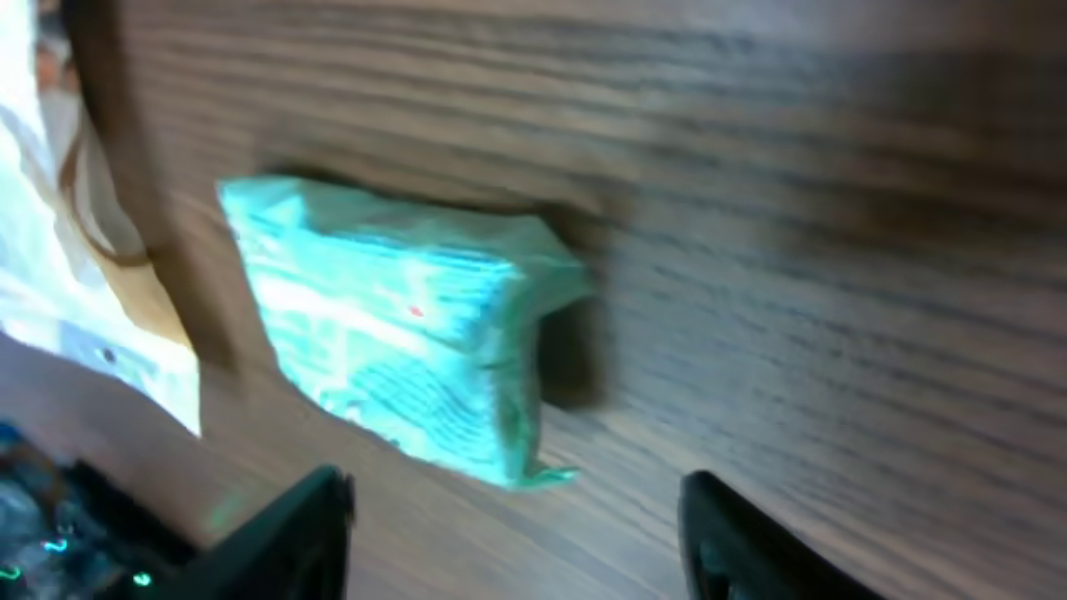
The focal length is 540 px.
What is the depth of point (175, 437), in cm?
34.3
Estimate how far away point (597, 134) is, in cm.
11.7
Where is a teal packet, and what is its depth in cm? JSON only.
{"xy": [400, 360], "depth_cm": 13.9}
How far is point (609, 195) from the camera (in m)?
0.123
